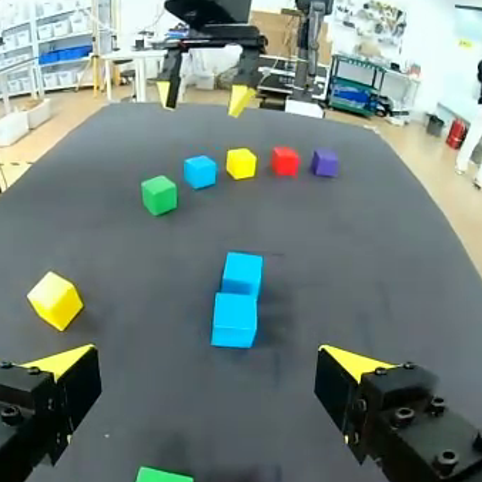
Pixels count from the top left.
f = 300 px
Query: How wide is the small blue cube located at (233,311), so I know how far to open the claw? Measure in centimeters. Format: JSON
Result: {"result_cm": 2.9}
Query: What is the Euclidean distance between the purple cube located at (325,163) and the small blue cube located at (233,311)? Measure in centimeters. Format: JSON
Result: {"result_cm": 30.9}
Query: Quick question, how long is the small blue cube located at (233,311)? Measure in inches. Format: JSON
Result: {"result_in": 1.6}
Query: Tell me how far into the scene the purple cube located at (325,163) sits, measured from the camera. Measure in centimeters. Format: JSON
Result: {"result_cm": 42.0}
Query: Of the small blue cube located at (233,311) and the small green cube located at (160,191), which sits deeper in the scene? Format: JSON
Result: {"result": "small green cube"}
